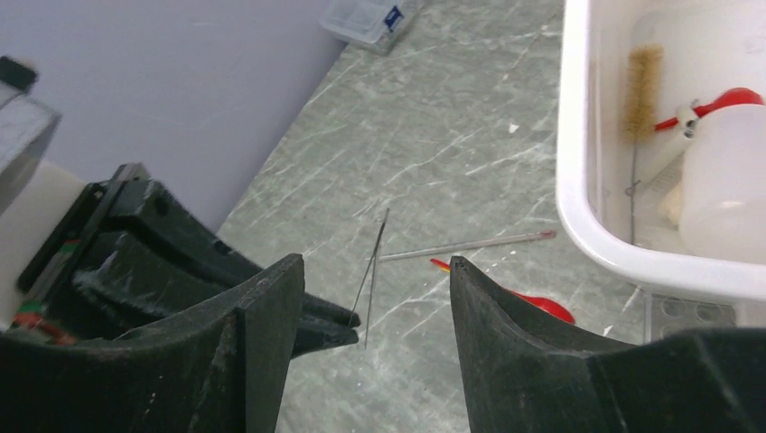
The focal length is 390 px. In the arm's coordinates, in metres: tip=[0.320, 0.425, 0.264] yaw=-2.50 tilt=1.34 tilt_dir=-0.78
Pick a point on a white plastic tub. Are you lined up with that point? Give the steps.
White plastic tub: at (708, 31)
Spot straight below the gripper: (532, 337)
Error right in the picture ≈ 0.192 m
Error up in the picture ≈ 0.249 m
Picture right, in the arm's axes = (cos(yaw), sin(yaw)) = (cos(-2.50), sin(-2.50)) = (-0.801, -0.598)
Picture up, in the arm's axes = (-sin(yaw), cos(yaw)) = (0.598, -0.801)
Move = error right × picture right + error up × picture up = 0.192 × (-0.801, -0.598) + 0.249 × (0.598, -0.801) = (-0.005, -0.314) m
Target = tip + move = (0.320, 0.425) + (-0.005, -0.314) = (0.315, 0.111) m
Distance to move = √((-0.005)² + (-0.314)²) = 0.314 m
Lined up (within 0.02 m)? 0.314 ≥ 0.02, so no
